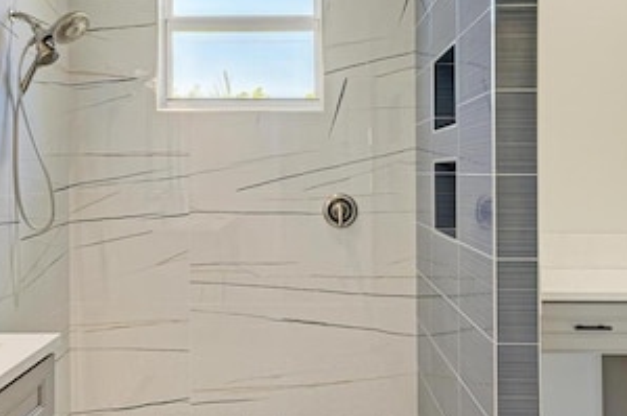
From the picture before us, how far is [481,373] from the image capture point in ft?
6.62

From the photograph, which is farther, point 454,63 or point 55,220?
point 55,220

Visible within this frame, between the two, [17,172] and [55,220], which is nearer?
[17,172]

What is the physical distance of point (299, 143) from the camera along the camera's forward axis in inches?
128

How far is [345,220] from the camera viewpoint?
3.27 m

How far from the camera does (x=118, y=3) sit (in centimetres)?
320

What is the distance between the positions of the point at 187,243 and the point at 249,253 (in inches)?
12.3

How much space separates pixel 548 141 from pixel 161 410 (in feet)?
7.26

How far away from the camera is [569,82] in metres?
2.92

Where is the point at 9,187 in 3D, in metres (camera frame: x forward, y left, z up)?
(2.58, 1.19, 0.08)

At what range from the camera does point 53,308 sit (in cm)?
307

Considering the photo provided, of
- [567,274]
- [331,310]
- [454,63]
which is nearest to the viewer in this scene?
[454,63]

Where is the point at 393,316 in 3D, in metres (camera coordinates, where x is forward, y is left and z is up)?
(3.33, -0.39, -0.52)

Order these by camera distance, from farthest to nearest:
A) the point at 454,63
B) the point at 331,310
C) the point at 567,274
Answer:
the point at 331,310 > the point at 567,274 > the point at 454,63

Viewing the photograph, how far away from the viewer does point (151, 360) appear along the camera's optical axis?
10.9 ft

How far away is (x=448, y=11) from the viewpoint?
96.2 inches

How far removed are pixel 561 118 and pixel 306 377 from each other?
1.69 metres

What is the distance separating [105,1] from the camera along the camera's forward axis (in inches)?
126

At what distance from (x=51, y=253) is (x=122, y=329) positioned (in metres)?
0.54

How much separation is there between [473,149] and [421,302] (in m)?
1.30

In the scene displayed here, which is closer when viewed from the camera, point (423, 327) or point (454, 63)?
point (454, 63)

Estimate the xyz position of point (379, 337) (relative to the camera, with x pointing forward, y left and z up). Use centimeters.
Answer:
(334, -32, -62)

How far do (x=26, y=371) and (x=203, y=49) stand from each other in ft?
7.09
